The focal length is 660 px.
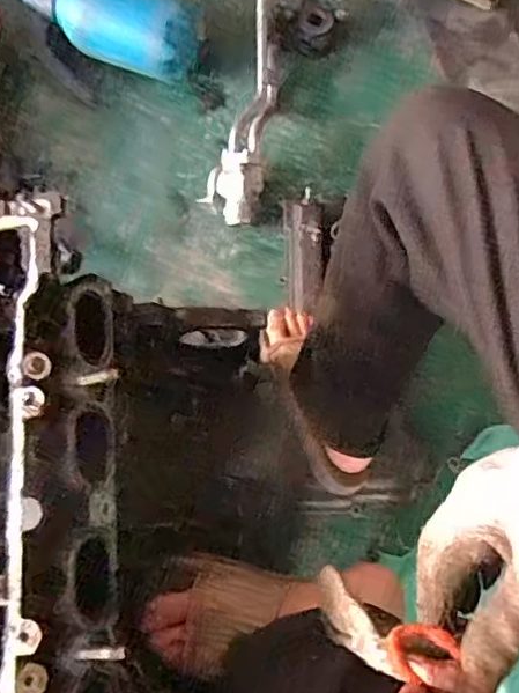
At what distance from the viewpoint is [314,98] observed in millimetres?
1150

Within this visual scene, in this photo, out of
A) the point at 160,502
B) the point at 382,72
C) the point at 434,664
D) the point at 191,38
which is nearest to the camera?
the point at 434,664

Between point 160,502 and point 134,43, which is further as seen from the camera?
point 134,43

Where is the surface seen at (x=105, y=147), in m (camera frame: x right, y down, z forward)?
(-0.254, -0.334, 1.128)

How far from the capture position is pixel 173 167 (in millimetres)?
1109

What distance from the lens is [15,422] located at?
17.82 inches

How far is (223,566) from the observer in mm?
628

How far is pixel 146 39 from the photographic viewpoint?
107.5cm

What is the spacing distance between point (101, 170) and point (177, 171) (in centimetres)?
12.7

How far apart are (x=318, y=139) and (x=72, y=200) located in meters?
0.42

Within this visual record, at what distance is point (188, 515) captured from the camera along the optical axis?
722 mm

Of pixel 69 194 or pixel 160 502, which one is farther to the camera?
pixel 69 194

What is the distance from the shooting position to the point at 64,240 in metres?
1.08

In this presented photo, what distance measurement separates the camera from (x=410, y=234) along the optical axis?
53.1 cm

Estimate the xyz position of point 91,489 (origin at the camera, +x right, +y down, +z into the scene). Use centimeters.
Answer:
(-11.5, 9.9, 47.7)

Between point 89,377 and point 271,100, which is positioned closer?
point 89,377

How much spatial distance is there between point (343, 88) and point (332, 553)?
78.3cm

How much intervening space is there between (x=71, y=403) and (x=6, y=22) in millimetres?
880

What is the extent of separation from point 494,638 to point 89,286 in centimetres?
36.4

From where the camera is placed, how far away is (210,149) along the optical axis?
3.665 ft

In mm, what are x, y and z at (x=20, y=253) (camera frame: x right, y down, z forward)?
(-170, -67, 492)

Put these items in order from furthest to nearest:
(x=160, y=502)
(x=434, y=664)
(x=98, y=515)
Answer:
(x=160, y=502)
(x=98, y=515)
(x=434, y=664)

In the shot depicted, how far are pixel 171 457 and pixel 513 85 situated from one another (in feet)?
2.96
